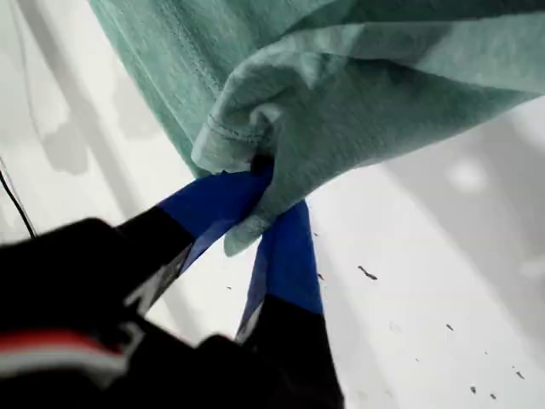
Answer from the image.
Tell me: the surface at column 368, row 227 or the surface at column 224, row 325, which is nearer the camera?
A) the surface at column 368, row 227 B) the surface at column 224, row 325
A
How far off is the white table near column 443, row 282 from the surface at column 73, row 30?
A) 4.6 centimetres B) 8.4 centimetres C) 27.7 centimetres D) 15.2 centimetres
C
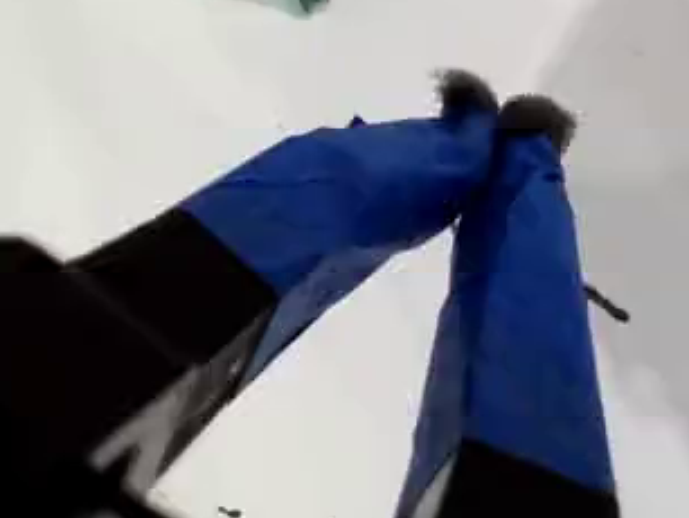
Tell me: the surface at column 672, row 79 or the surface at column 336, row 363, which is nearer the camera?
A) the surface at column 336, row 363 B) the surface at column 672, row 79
B
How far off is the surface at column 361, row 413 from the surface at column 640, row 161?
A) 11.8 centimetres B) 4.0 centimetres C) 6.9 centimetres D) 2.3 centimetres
A
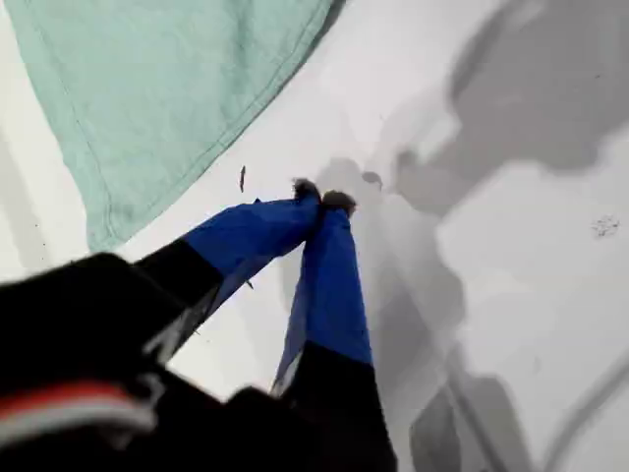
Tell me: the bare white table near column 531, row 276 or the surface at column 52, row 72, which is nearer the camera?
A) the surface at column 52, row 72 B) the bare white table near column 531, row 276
B
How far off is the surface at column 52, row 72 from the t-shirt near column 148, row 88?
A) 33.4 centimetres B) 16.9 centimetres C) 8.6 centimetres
C
